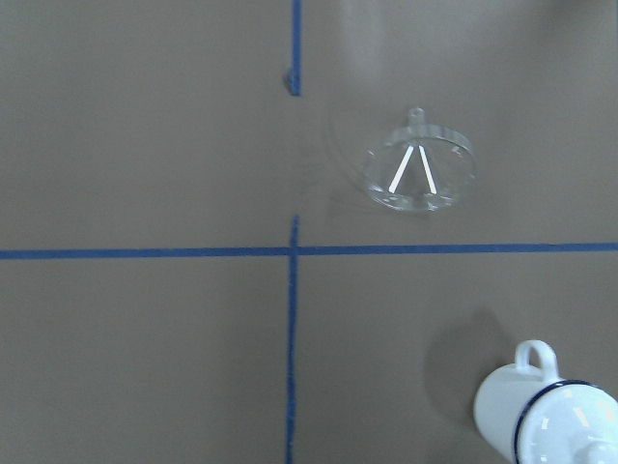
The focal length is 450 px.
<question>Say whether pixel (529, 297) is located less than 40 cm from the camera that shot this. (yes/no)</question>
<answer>no</answer>
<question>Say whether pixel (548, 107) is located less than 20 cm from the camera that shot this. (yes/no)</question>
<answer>no</answer>
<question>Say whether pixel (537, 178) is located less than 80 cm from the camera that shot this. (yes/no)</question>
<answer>yes</answer>
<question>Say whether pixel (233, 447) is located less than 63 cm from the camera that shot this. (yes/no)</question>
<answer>yes</answer>
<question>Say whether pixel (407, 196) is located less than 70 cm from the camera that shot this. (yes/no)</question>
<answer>yes</answer>
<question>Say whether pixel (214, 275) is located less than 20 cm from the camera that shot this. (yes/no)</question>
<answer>no</answer>
